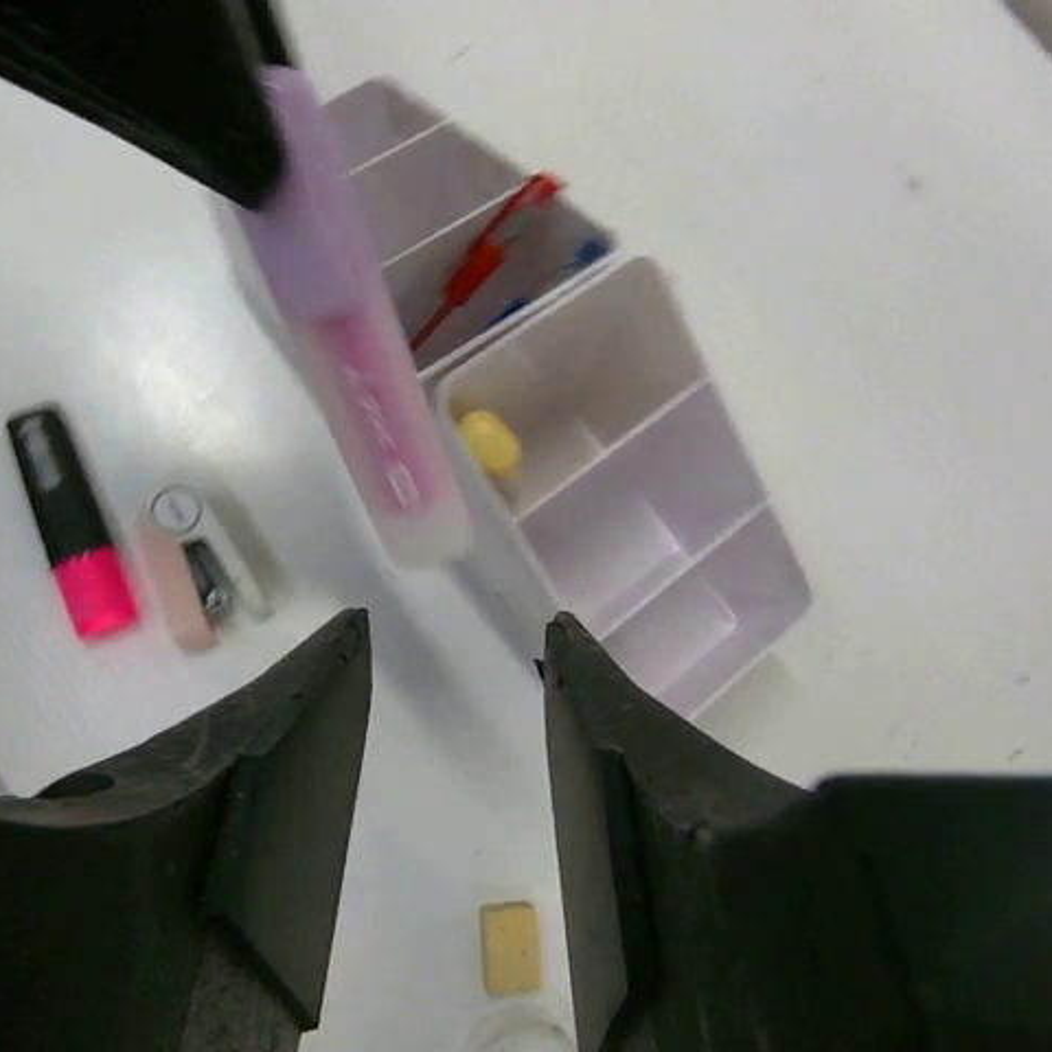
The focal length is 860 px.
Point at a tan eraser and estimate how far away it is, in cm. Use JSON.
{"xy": [509, 921], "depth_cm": 35.6}
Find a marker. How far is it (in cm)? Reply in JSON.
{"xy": [86, 568], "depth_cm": 35.9}
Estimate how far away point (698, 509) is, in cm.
37.3
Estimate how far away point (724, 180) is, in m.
0.468
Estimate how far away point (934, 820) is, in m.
0.033
